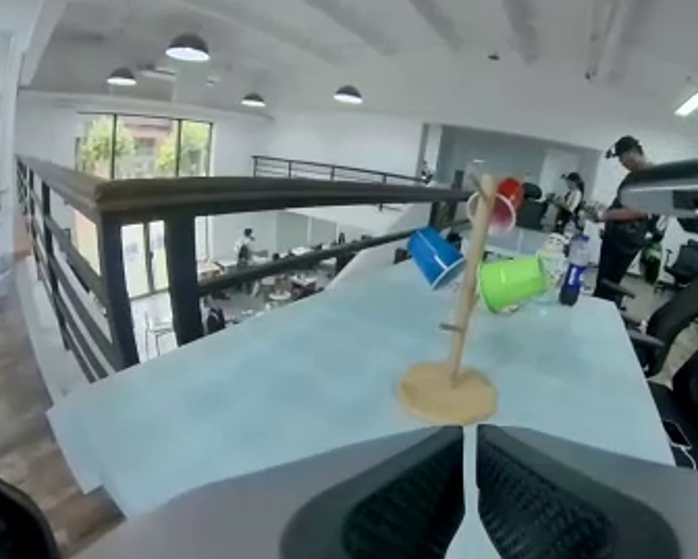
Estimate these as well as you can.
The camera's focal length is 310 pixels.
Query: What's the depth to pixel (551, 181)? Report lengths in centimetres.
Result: 455.0 cm from the camera.
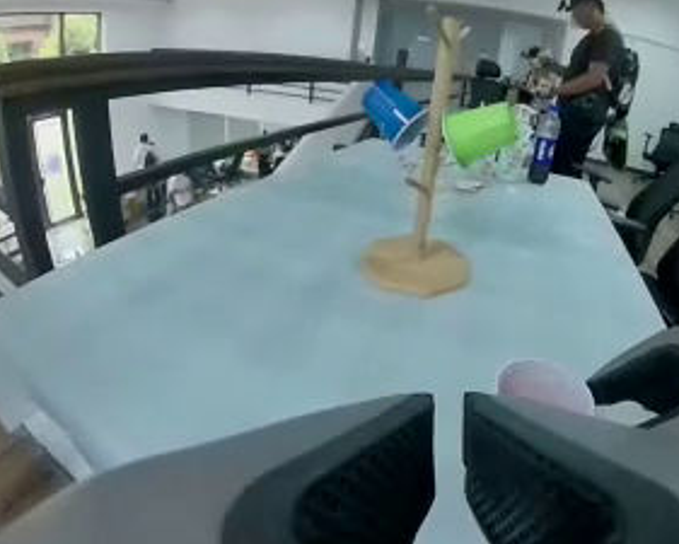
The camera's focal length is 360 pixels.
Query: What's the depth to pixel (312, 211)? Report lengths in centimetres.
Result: 70.0 cm from the camera.
